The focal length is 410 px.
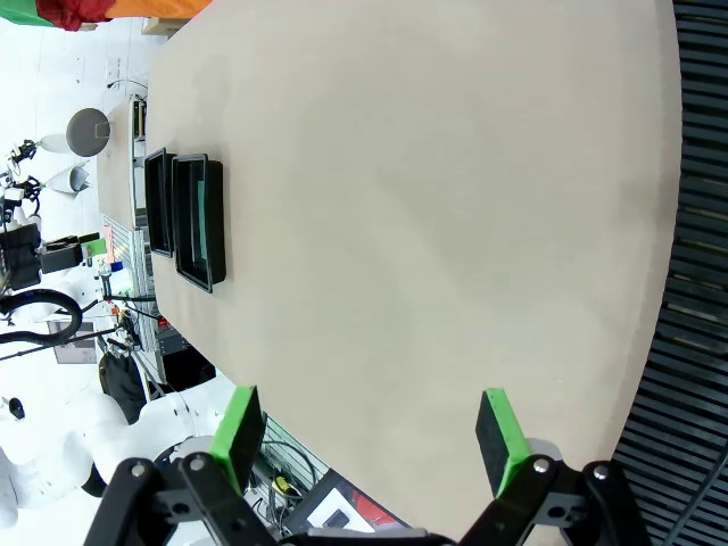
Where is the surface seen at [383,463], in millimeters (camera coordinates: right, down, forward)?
(20, 177, 372)

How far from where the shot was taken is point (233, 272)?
53.2 cm

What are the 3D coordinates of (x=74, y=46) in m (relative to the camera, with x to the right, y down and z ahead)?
(-2.248, -1.847, 2.185)

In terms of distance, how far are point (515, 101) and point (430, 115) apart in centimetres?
6.6

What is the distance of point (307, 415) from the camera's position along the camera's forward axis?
1.506 feet

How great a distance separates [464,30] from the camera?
0.228 metres

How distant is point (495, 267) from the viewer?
0.252m

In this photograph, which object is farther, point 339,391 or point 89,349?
point 89,349

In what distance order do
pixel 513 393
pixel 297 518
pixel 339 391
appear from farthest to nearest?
pixel 297 518 > pixel 339 391 > pixel 513 393

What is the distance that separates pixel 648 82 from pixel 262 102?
1.249 ft

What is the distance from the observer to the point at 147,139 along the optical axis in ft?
2.531

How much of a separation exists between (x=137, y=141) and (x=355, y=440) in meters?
1.652

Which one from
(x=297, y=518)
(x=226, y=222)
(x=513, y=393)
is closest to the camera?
(x=513, y=393)

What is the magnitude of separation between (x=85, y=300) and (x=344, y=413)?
1717 mm

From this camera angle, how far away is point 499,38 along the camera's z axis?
0.697ft

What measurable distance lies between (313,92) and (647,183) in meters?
0.292

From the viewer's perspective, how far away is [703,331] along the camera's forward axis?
144mm

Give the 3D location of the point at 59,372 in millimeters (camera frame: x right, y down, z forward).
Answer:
(-2243, 658, 2361)

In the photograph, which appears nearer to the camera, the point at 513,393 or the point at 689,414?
the point at 689,414

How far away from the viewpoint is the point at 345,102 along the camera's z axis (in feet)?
1.057

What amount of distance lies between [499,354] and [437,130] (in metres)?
0.158

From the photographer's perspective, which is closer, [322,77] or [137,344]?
[322,77]

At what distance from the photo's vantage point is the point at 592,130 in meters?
0.188
